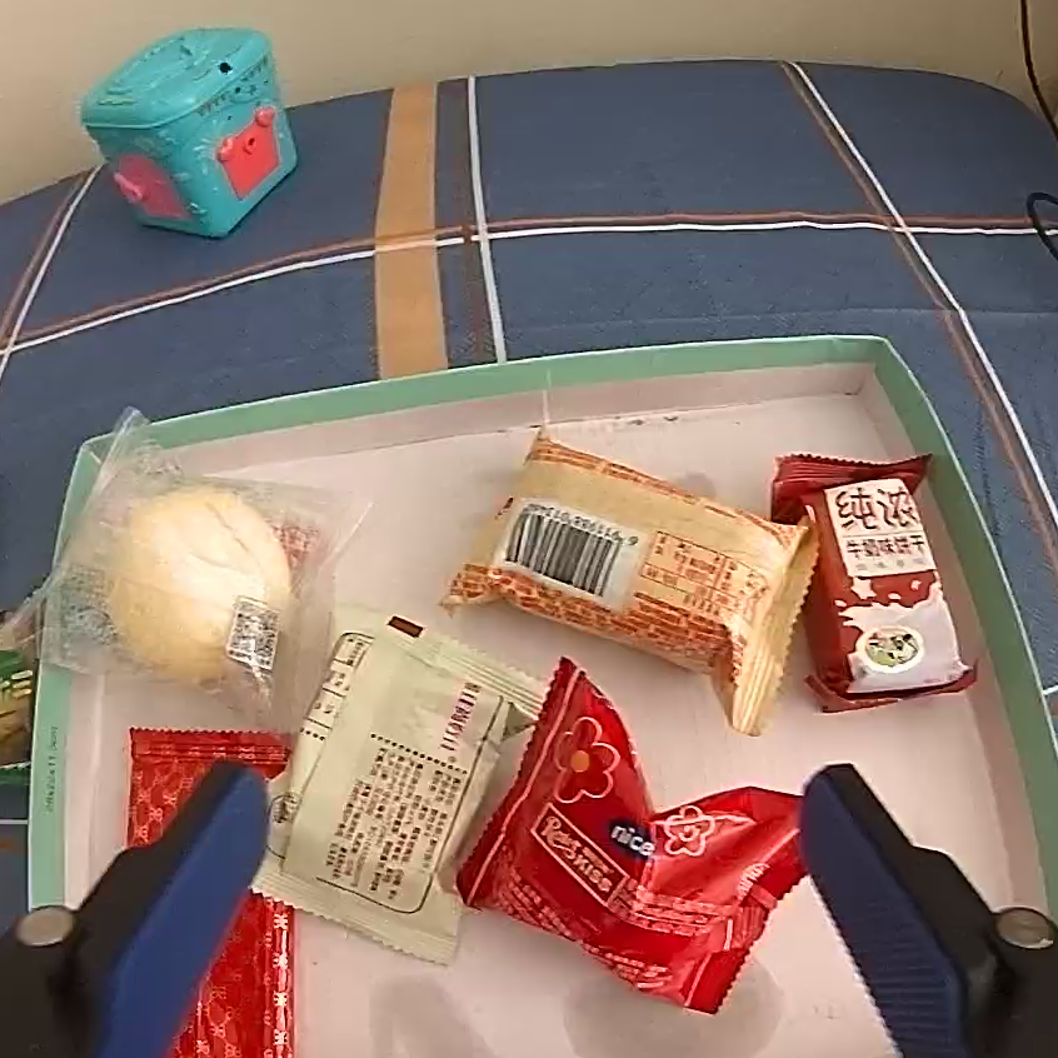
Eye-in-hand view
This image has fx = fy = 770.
**Question:** One person says the tan packet located at (404,738) is left of the pale round bun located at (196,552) in the camera view; another says right. Which word did the mistaken person use: left or right?
**Answer:** Left.

**Question:** With the least rotation, the arm should get the pale round bun off the edge of the image. Should the camera yaw right or left?
**Answer:** Right.

